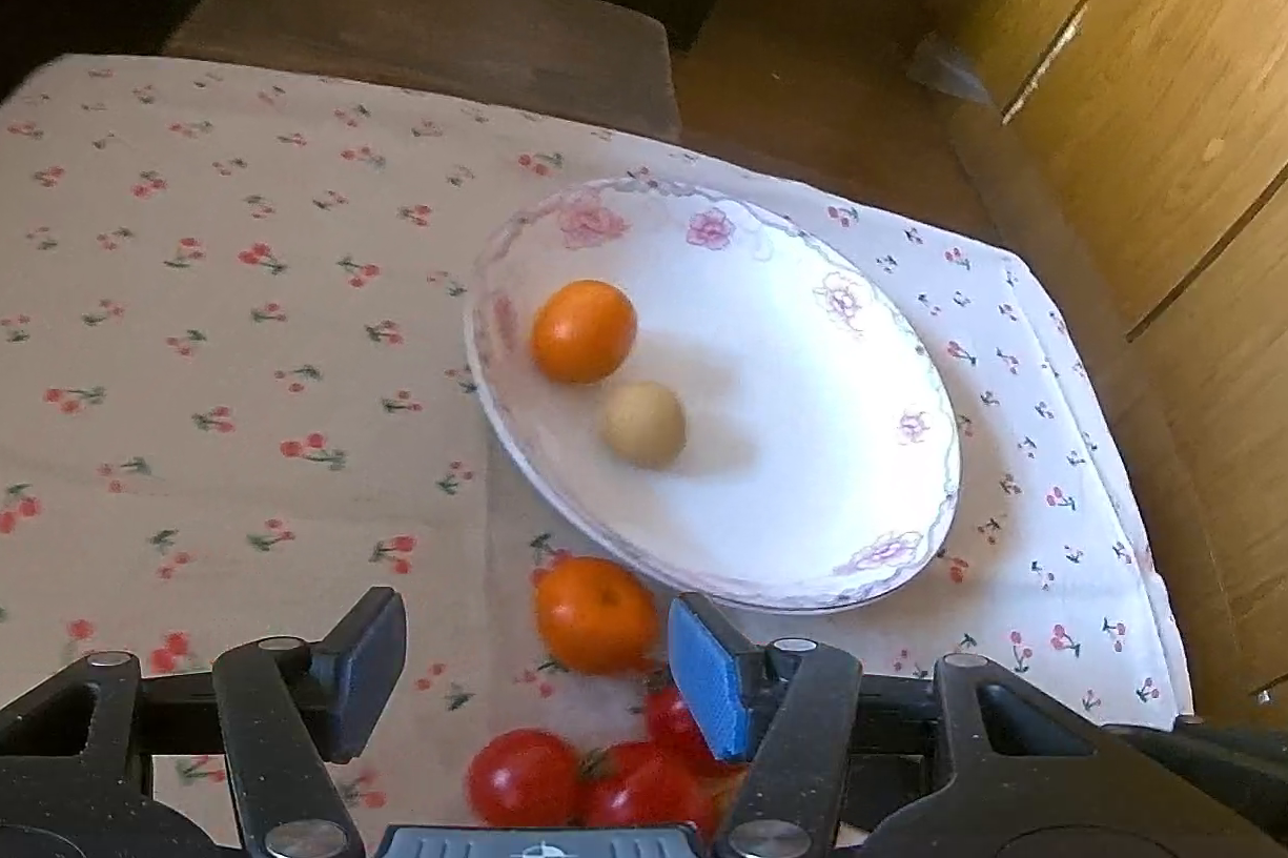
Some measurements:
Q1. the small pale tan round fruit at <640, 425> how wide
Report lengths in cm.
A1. Approximately 2.7 cm.

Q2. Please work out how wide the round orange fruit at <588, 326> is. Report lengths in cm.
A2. I'd say 3.5 cm.

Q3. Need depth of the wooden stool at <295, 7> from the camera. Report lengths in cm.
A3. Roughly 37.6 cm.

